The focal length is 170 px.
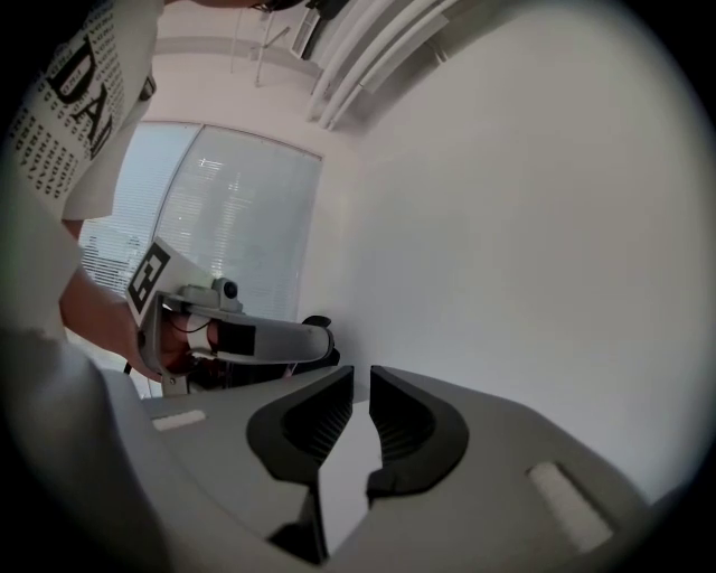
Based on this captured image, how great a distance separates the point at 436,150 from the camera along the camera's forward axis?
64.7 centimetres

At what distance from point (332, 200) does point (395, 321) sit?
122.3 cm

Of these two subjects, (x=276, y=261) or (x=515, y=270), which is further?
(x=276, y=261)

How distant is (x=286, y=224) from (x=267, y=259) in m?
0.318

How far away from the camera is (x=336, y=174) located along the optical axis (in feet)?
4.760

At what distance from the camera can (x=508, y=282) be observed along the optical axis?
15.56 inches

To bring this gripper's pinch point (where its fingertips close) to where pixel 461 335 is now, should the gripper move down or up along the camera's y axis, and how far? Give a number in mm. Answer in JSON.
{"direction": "down", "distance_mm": 115}

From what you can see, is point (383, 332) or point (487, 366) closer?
point (487, 366)

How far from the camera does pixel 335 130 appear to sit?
1.426 meters

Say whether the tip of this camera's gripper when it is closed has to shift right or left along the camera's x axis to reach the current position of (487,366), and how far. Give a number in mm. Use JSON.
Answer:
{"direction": "right", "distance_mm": 393}

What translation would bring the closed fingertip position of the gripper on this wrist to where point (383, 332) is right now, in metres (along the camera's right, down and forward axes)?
(0.131, 0.194, 0.736)

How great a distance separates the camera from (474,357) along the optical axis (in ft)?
1.469

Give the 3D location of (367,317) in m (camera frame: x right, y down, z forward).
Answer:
(0.050, 0.191, 0.976)

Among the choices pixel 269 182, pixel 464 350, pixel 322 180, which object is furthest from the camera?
pixel 322 180

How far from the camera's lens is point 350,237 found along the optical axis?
1.303m

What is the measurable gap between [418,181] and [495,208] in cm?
43.3

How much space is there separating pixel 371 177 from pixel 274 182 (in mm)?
794

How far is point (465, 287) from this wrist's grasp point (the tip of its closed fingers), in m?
0.550

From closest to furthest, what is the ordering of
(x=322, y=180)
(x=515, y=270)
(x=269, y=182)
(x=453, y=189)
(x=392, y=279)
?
1. (x=515, y=270)
2. (x=453, y=189)
3. (x=392, y=279)
4. (x=269, y=182)
5. (x=322, y=180)

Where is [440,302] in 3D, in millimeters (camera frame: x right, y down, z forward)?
(303, 67, 591)

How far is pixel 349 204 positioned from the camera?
141.9 cm

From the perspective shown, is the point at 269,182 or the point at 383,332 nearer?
the point at 383,332

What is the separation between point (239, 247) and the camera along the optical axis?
1079mm

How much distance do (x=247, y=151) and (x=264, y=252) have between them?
2.992 feet

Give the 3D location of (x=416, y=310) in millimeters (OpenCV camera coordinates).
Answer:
(242, 108, 682)

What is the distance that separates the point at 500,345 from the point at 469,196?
51.7 centimetres

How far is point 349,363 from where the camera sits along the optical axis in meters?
1.084
